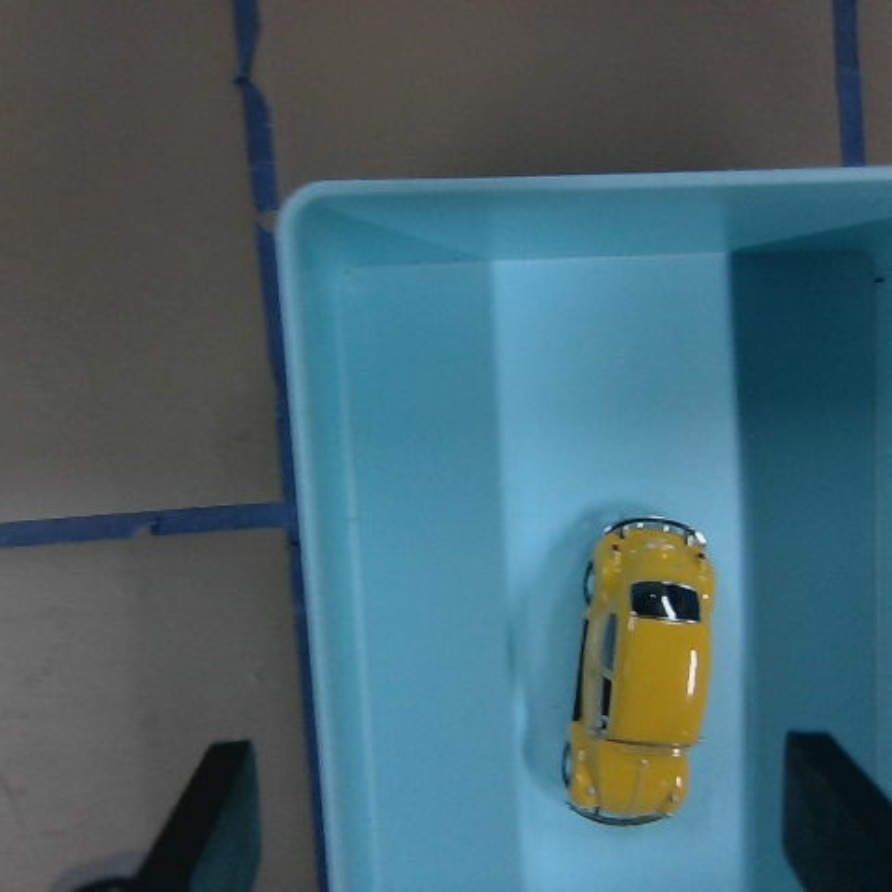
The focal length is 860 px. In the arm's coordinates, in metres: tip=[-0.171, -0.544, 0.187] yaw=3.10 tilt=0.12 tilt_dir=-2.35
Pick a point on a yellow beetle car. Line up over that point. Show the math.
Yellow beetle car: pixel (651, 571)
Where the gripper would land: (444, 579)
Error right in the picture ≈ 0.077 m
Error up in the picture ≈ 0.006 m
Picture right, in the arm's axes = (cos(yaw), sin(yaw)) = (cos(3.10), sin(3.10)) = (-0.999, 0.042)
Picture up, in the arm's axes = (-sin(yaw), cos(yaw)) = (-0.042, -0.999)
Move = error right × picture right + error up × picture up = 0.077 × (-0.999, 0.042) + 0.006 × (-0.042, -0.999) = (-0.077, -0.003) m
New position = tip + move = (-0.171, -0.544) + (-0.077, -0.003) = (-0.248, -0.547) m
Length of the move = √((-0.077)² + (-0.003)²) = 0.077 m
Lined up to begin with (within 0.02 m)? 0.077 ≥ 0.02, so no
